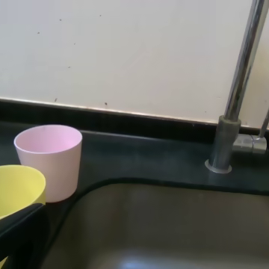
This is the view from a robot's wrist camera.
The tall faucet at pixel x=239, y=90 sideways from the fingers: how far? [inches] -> right by 3.3 inches
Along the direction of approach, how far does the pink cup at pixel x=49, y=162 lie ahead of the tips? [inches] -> 5.1 inches
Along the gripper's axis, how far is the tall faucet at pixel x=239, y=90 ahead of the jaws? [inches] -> 10.3 inches
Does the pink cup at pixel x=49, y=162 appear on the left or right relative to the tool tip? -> left
